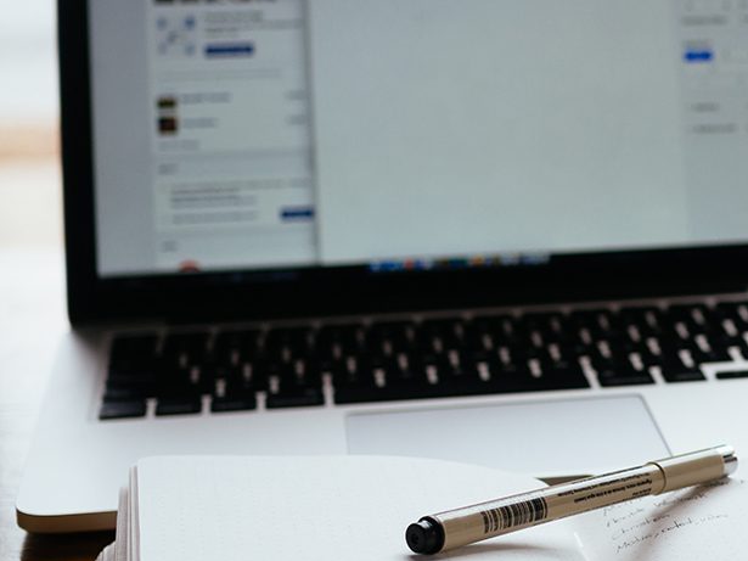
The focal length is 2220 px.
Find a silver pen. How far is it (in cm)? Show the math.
Pixel: (566, 499)
Edge pixels: (405, 540), (734, 458)
Apparent span = √((734 - 405)² + (540 - 458)²) = 339 px
Physical span ≈ 9.8 cm
Depth = focal length · physical span / apparent span = 2220 · 9.8 / 339 = 64.2 cm
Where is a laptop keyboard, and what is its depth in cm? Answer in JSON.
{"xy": [465, 353], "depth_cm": 81.4}
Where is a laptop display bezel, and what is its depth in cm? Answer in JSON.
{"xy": [438, 281], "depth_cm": 85.8}
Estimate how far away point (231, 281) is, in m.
0.846
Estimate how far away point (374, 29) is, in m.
0.860
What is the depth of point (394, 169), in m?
0.859
